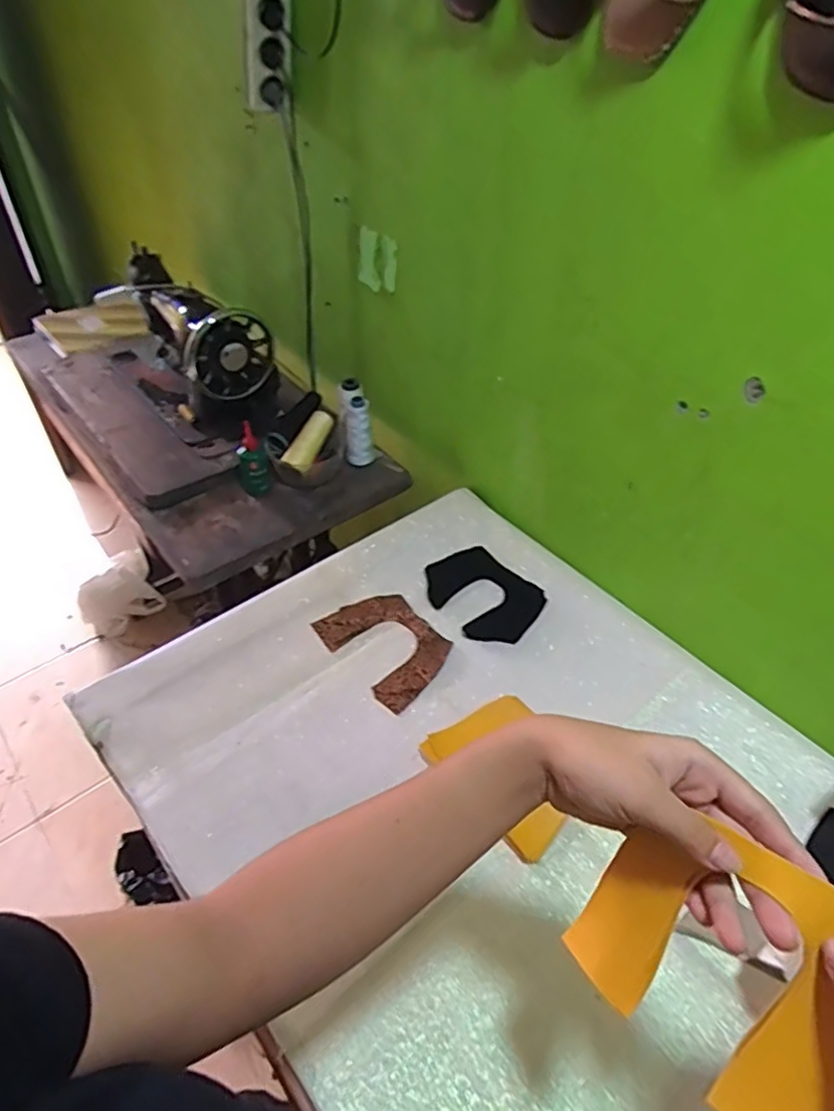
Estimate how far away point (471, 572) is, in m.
0.86
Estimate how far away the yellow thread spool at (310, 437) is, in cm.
101.8
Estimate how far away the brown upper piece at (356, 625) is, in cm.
80.5
